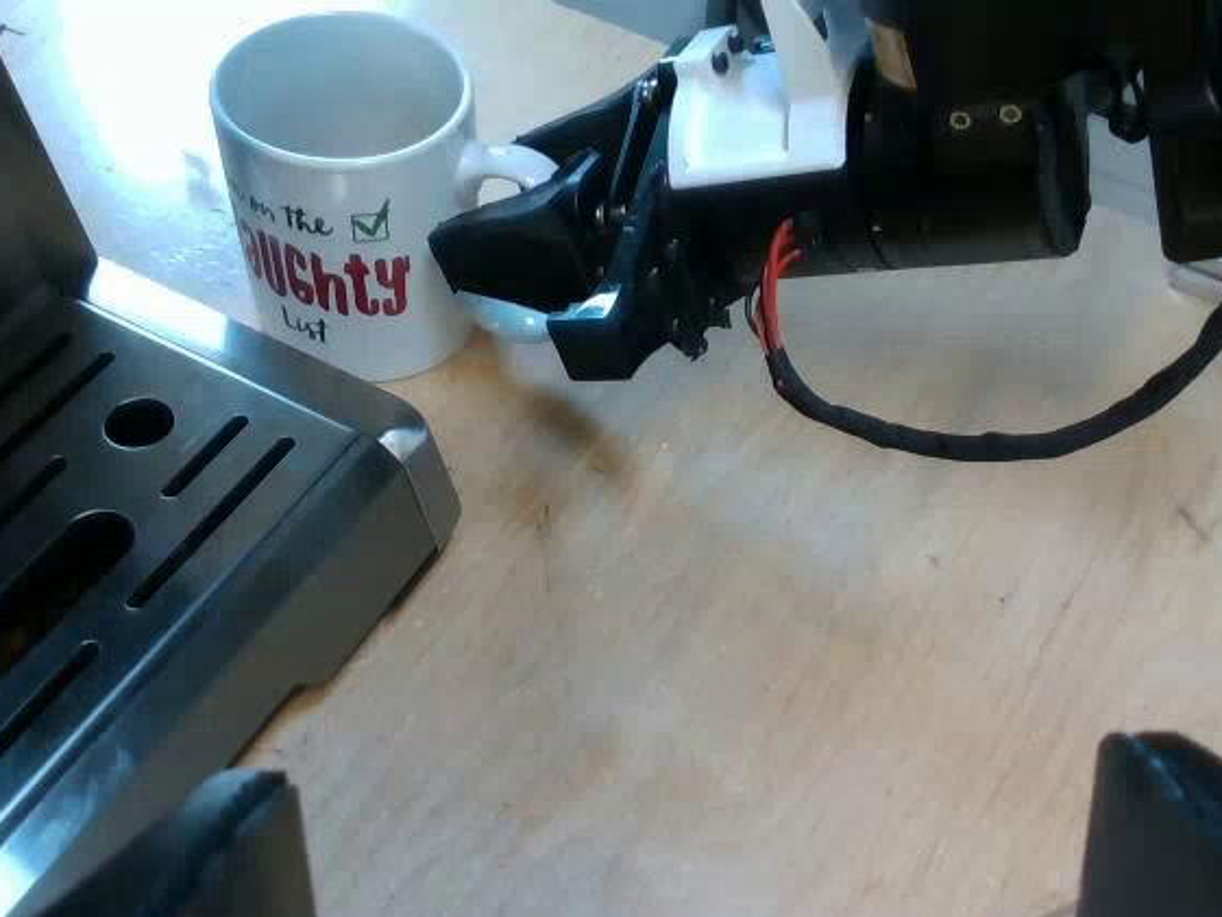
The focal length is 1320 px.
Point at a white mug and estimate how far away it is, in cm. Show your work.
Pixel: (340, 109)
Opposite edges: (235, 221), (542, 156)
Apparent size = sqrt((542 - 235)^2 + (221 - 156)^2) = 314 px
Physical size: about 9.9 cm
Depth = focal length * physical size / apparent size = 1320 * 9.9 / 314 = 41.6 cm
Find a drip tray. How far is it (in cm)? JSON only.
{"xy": [186, 510], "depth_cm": 35.3}
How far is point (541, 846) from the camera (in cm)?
36.7
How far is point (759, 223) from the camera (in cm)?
35.6
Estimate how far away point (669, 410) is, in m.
0.47
